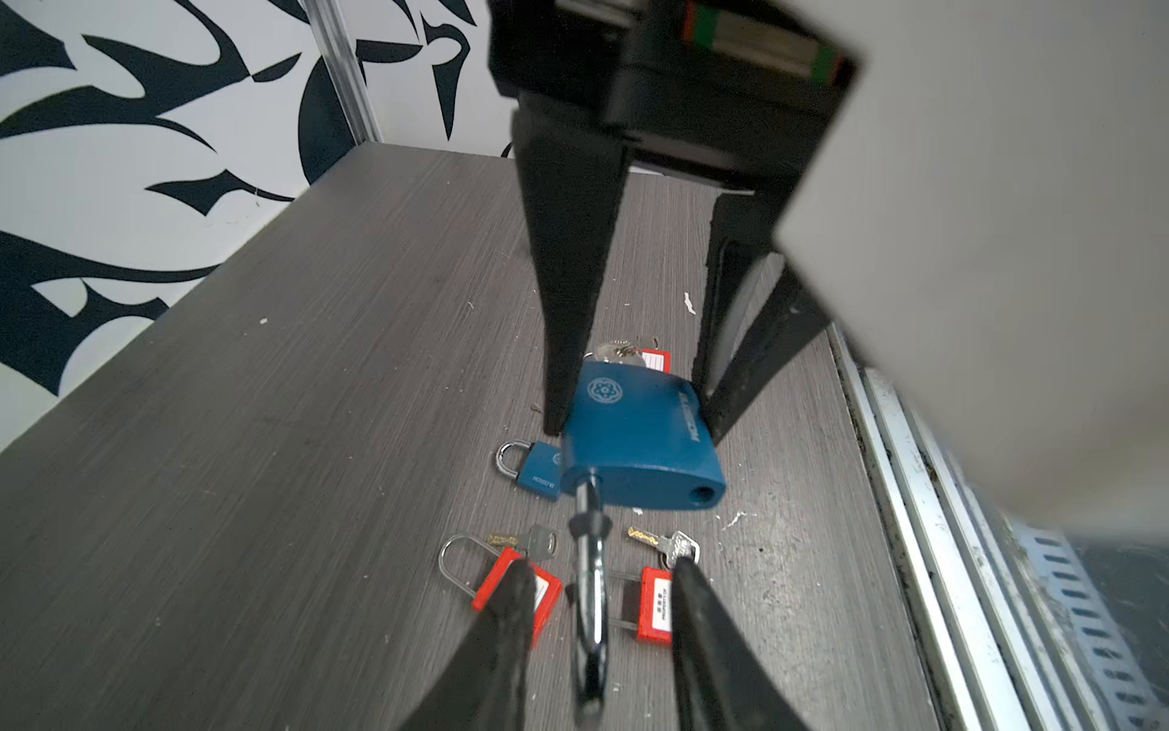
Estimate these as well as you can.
Of the silver key at pixel column 676, row 544 and the blue padlock at pixel column 635, row 440, the camera is closer to the blue padlock.
The true width of the blue padlock at pixel column 635, row 440 is 4.1 centimetres.
